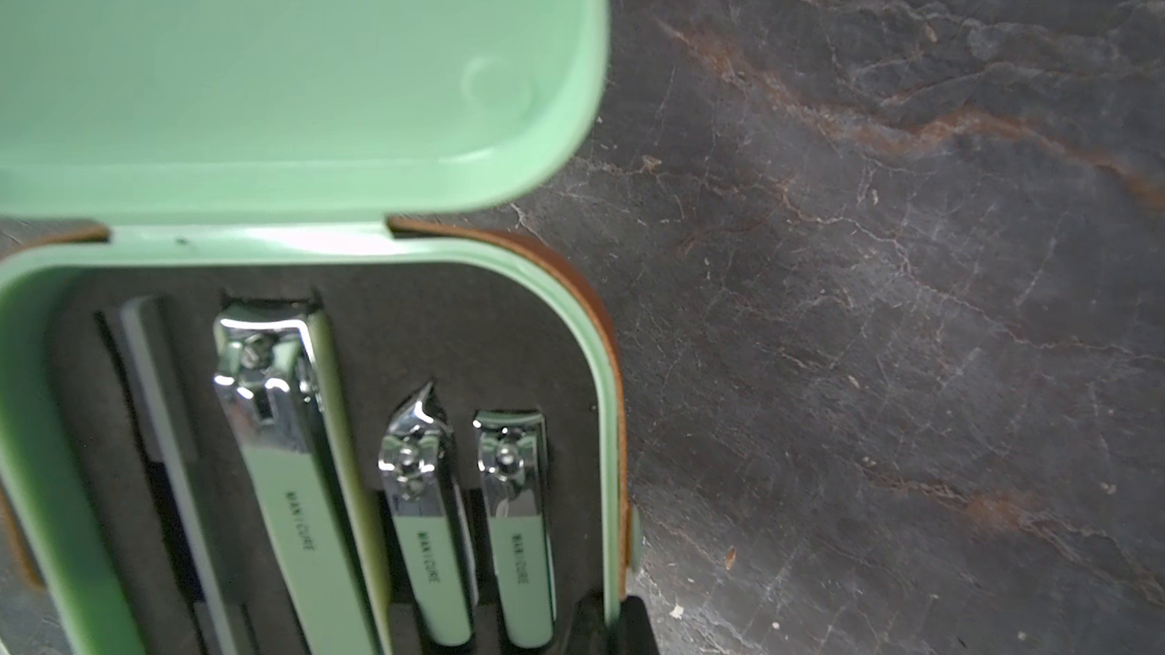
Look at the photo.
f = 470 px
The longest side of the small clipper located at x=426, y=506 is approximately 5.1 cm.
The small clipper located at x=426, y=506 has a depth from the camera of 8.9 cm.
The real width of the small clipper located at x=426, y=506 is roughly 1.3 cm.
